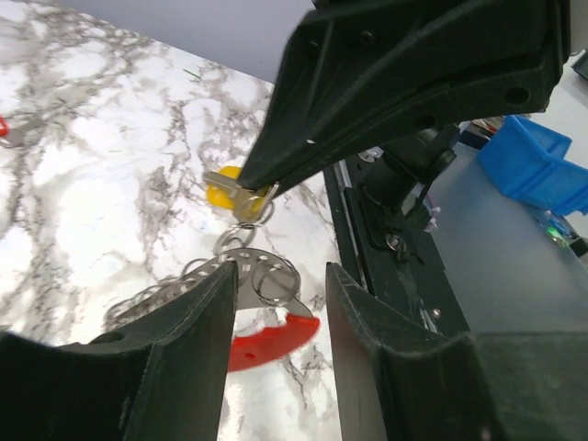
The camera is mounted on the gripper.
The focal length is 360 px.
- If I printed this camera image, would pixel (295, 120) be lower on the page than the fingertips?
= no
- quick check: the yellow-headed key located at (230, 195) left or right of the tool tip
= left
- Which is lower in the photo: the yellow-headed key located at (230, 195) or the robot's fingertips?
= the robot's fingertips
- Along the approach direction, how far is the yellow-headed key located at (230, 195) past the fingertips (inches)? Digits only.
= 1.5
